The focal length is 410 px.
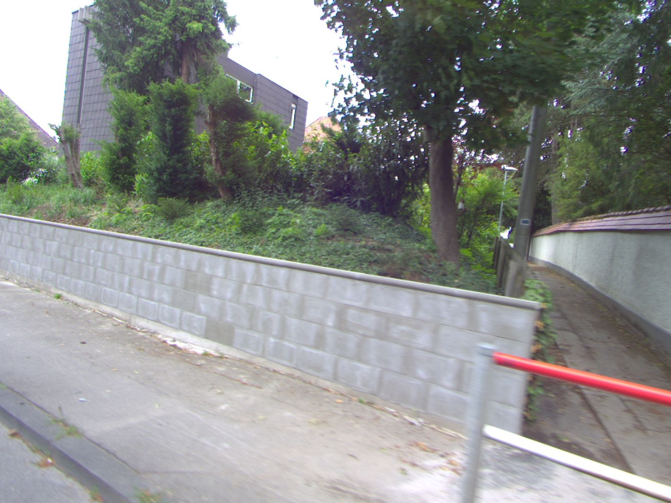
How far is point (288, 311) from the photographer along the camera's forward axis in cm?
449

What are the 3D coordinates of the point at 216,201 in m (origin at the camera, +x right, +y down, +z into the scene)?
(-2.94, -1.20, 10.52)

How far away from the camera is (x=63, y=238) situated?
7385mm

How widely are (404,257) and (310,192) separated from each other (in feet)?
14.7

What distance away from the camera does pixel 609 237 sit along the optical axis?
9529 mm

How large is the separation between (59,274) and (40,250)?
0.88 metres

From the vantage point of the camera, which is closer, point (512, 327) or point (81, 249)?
point (512, 327)

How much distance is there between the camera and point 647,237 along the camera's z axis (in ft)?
23.0

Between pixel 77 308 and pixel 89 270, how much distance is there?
60 centimetres

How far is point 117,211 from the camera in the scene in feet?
34.2

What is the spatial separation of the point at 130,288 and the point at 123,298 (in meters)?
0.20

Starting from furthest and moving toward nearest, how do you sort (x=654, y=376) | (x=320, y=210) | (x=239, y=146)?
(x=239, y=146) → (x=320, y=210) → (x=654, y=376)

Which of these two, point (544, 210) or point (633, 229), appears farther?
point (544, 210)

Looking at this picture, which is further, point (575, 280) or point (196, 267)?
point (575, 280)

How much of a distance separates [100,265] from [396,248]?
15.6ft

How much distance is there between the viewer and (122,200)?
10384mm

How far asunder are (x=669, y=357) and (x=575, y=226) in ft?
31.0

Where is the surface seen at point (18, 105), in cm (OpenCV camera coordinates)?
(-2656, -1184, 3681)

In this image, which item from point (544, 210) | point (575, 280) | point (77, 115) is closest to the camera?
point (575, 280)

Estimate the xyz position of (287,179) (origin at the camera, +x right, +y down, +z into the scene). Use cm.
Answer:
(-113, -168, 1012)

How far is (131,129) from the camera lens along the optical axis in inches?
453

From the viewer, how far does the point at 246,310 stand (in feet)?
15.9

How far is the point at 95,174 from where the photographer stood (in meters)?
14.0
